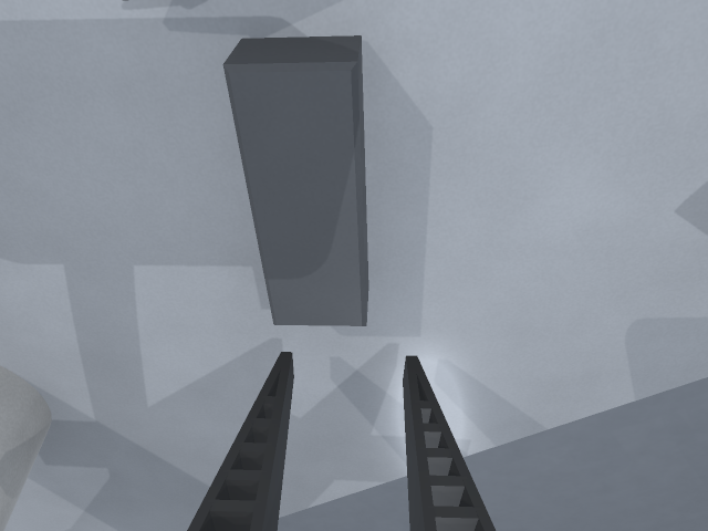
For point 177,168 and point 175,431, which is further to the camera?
point 175,431

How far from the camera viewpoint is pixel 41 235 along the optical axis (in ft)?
0.436

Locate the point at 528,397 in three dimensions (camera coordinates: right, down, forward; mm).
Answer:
(54, 41, 163)

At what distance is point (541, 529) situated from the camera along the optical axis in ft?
5.476

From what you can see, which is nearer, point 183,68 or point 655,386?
point 183,68

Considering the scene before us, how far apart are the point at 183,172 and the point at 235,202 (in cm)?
1.3

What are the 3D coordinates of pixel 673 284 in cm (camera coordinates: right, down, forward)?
(7.9, 0.5, 13.2)

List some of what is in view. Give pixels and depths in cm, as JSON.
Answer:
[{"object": "block", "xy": [305, 173], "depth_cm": 9.9}]

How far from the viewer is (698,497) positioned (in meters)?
1.494

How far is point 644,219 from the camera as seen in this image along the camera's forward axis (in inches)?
4.73

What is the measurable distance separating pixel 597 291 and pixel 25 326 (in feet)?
0.525

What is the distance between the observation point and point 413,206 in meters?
0.121

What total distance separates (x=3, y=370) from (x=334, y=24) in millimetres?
150

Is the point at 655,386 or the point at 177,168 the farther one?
the point at 655,386

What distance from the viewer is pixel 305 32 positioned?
98mm

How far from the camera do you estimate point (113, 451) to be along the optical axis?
0.649 feet

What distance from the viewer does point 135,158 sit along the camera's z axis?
0.117 metres

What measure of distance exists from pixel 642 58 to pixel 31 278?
6.02 inches
